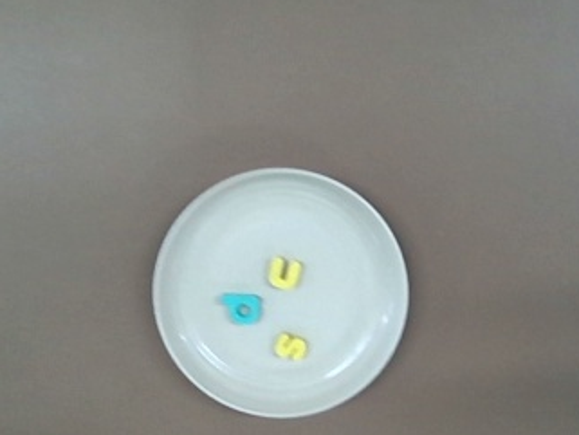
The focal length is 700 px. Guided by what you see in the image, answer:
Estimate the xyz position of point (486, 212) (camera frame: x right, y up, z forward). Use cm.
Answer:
(15.7, 0.3, 55.8)

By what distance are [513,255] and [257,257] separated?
20.6 cm

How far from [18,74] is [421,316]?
1.221 ft

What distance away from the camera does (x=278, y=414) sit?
0.555 m

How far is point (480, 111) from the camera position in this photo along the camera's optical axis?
55.2 centimetres

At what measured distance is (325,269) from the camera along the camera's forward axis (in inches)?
22.02

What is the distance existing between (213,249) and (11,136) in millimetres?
183

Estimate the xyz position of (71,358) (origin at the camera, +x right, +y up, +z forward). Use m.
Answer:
(-0.182, -0.118, 0.574)

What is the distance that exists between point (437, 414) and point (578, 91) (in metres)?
0.281

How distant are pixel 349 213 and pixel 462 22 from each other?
0.169 metres

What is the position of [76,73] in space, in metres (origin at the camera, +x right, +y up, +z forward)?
(-0.166, 0.111, 0.555)

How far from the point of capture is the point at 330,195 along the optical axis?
21.51 inches

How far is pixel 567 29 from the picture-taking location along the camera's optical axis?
1.792ft

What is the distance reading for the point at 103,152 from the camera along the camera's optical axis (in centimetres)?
56.0

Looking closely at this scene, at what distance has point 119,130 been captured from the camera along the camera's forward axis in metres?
0.558

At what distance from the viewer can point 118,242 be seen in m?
0.566

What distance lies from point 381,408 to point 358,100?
252 mm

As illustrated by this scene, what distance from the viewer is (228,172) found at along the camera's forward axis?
560 millimetres
